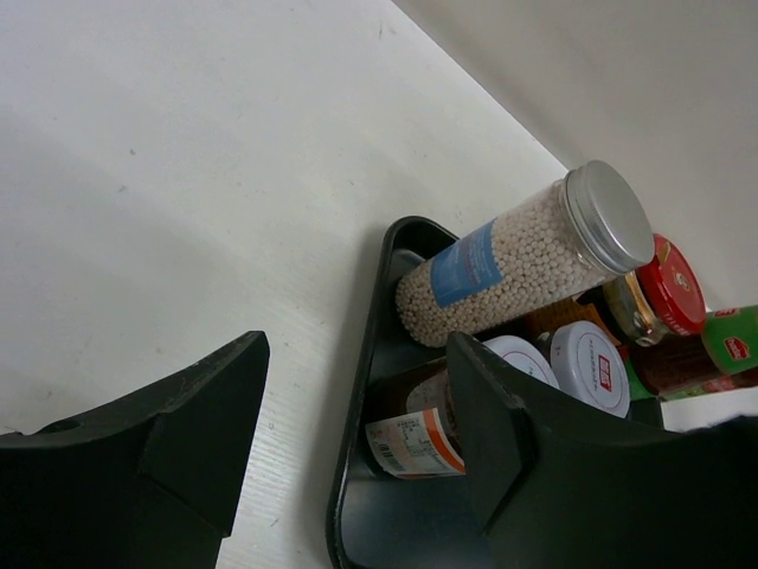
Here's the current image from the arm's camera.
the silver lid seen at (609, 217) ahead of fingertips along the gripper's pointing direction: 0.08 metres
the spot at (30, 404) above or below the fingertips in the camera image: below
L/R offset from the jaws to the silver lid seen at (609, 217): right 0.12 metres
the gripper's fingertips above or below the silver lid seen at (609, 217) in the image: below
